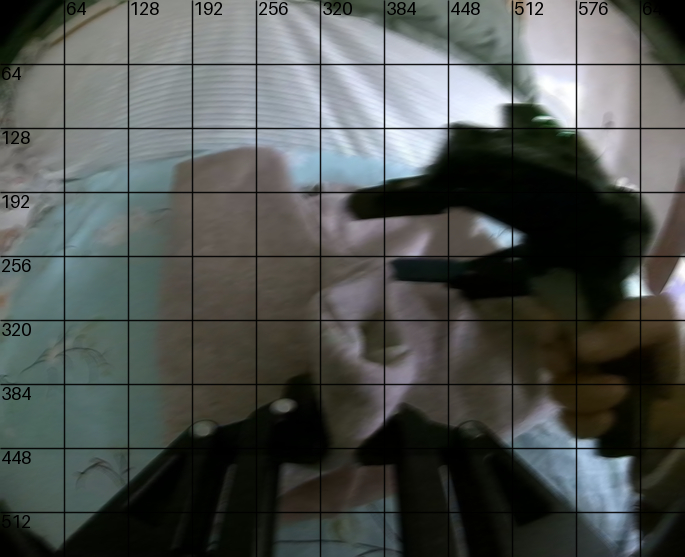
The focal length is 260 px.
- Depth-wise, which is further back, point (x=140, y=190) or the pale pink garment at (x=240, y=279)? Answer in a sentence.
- For point (x=140, y=190) versus the pale pink garment at (x=240, y=279), the deeper object is point (x=140, y=190).
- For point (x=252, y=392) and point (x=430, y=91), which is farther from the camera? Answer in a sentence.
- Of point (x=252, y=392) and point (x=430, y=91), the more distant from the viewpoint is point (x=430, y=91).
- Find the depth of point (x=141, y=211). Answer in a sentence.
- Point (x=141, y=211) has a depth from the camera of 22.8 centimeters.
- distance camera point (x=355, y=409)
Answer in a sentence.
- The depth of point (x=355, y=409) is 7.6 centimeters.
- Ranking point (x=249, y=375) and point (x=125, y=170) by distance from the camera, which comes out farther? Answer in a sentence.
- Looking at point (x=249, y=375) and point (x=125, y=170), the one further back is point (x=125, y=170).
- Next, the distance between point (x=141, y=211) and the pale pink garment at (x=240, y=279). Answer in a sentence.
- A straight line from point (x=141, y=211) to the pale pink garment at (x=240, y=279) would be 19.7 centimeters long.
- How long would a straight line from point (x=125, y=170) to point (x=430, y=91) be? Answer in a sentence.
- The straight-line distance between point (x=125, y=170) and point (x=430, y=91) is 50.3 centimeters.
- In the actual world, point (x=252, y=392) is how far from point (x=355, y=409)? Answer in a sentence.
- The real-world distance between point (x=252, y=392) and point (x=355, y=409) is approximately 6.4 centimeters.
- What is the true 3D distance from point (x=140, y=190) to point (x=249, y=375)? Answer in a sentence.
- Point (x=140, y=190) and point (x=249, y=375) are 29.8 centimeters apart.
